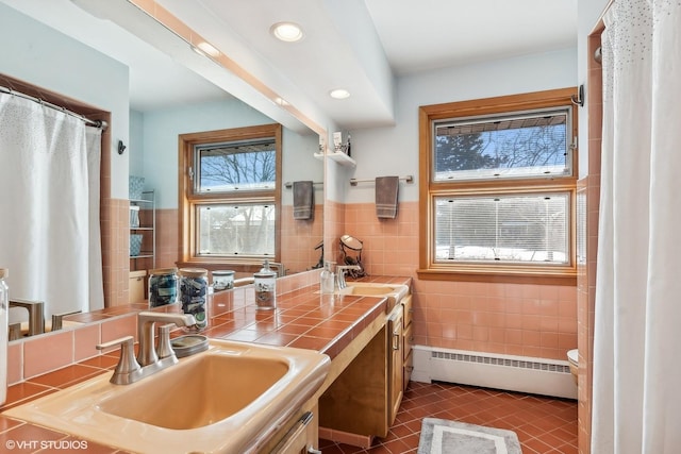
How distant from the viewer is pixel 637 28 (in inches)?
43.4

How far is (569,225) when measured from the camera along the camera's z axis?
2748 millimetres

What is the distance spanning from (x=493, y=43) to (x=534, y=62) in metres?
0.42

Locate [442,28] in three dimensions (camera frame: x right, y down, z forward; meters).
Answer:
(0.68, -1.33, 2.41)

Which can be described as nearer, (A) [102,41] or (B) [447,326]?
(A) [102,41]

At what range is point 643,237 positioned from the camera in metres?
1.07

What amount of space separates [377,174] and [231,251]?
1761mm

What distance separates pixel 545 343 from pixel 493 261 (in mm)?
712

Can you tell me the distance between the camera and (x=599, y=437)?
1256mm

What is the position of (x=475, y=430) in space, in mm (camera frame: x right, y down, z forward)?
(833, 1258, 2232)

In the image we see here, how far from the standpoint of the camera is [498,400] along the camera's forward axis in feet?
8.68

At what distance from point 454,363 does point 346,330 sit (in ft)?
6.47

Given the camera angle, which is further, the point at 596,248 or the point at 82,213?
the point at 596,248

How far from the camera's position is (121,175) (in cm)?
118

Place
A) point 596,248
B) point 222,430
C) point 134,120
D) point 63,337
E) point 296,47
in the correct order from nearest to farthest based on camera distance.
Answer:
point 222,430 < point 63,337 < point 134,120 < point 596,248 < point 296,47

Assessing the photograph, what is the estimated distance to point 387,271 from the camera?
10.3 feet

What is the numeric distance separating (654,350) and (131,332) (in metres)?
1.47

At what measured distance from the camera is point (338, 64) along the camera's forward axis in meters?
2.03

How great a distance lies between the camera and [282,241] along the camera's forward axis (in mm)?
2139

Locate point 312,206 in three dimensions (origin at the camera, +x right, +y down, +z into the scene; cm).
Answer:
(-20, -14, 256)

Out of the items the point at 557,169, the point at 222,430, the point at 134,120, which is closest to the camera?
the point at 222,430

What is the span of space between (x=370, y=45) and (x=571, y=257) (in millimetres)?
2140

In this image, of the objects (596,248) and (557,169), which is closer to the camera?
(596,248)
